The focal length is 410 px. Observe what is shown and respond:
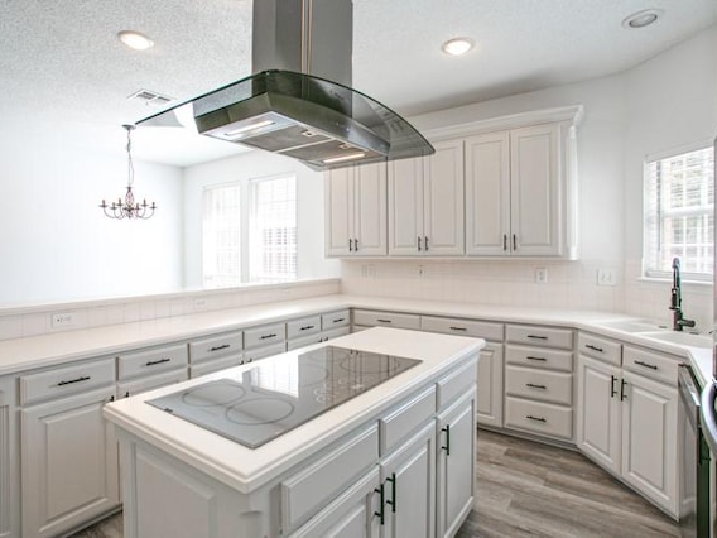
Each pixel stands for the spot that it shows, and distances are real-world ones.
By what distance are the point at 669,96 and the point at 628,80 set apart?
0.41m

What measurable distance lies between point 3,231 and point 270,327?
148 inches

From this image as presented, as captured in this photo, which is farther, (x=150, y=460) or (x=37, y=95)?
(x=37, y=95)

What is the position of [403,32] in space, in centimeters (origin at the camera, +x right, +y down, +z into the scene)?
(28, -149, 255)

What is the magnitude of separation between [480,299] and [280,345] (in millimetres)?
1830

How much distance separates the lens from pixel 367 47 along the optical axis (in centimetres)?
275

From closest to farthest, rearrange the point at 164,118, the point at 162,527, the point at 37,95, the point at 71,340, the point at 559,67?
the point at 162,527 → the point at 164,118 → the point at 71,340 → the point at 559,67 → the point at 37,95

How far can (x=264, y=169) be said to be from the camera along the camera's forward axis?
5.49 m

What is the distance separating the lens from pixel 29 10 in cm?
235

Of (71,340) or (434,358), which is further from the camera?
(71,340)

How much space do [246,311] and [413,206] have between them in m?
1.74

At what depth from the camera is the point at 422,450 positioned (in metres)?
1.56

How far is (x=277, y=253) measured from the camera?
544 centimetres

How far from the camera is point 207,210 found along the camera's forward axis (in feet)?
20.4

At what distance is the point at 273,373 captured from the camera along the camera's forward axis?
162cm

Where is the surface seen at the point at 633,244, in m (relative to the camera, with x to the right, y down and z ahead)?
(2.06, -0.18, 3.00)

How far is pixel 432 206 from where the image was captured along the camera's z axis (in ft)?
11.9

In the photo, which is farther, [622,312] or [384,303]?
[384,303]

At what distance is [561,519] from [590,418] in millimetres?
768

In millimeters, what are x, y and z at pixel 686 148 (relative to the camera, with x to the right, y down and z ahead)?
(2125, -781, 2581)

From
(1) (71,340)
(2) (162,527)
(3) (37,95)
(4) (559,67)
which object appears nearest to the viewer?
(2) (162,527)

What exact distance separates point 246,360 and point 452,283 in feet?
6.63

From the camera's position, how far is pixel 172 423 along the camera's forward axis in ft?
3.73
